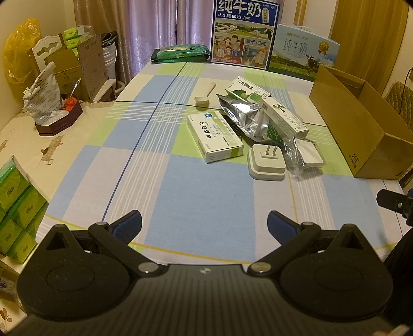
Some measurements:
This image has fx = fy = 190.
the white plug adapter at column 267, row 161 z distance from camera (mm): 312
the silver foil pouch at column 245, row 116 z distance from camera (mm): 390
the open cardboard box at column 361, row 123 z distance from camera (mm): 306
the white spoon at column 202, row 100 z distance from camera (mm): 446
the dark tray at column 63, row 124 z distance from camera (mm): 783
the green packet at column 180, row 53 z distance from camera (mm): 625
